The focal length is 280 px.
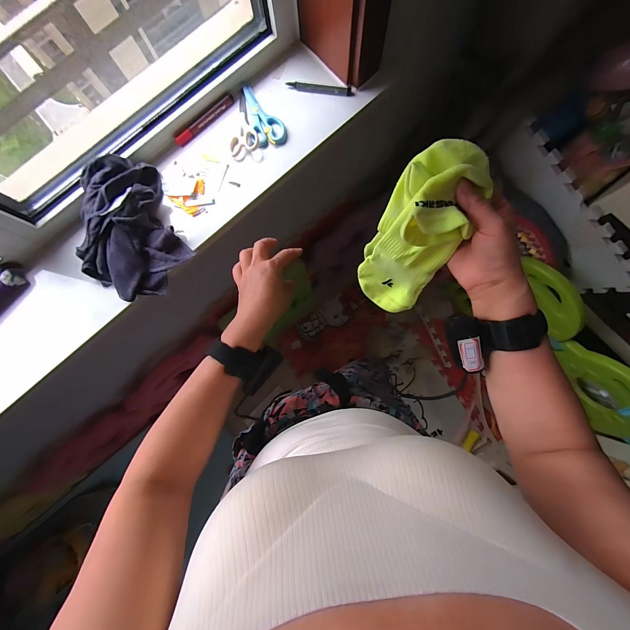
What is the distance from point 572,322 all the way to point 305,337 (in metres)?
0.992

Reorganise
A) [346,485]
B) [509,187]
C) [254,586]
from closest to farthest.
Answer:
[254,586], [346,485], [509,187]

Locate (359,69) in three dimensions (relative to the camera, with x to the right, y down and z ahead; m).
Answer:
(0.073, -0.406, 0.458)

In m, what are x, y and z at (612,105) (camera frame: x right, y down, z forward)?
(0.707, -0.499, 0.659)

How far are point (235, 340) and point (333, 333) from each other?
1.055 metres

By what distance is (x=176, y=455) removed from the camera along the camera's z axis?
304 millimetres

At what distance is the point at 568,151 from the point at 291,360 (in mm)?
1213

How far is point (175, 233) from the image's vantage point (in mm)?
474

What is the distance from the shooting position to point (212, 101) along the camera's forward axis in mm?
491

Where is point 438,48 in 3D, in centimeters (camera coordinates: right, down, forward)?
(28.4, -61.5, 63.9)

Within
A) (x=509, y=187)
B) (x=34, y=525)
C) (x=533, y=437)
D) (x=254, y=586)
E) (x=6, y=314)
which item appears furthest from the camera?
(x=34, y=525)

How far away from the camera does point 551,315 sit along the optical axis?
893mm

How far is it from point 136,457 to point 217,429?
0.086 meters

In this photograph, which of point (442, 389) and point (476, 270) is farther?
point (442, 389)

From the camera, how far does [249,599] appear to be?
0.507ft

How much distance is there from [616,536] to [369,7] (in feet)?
2.030

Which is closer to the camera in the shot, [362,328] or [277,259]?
[277,259]

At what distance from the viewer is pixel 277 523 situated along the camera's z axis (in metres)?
0.189

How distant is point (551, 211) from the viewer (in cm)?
79.1

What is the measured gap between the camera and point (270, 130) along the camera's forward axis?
1.585 feet

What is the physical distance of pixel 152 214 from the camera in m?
0.462

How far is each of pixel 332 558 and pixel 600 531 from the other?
0.660 ft

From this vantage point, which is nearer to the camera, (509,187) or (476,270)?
(476,270)
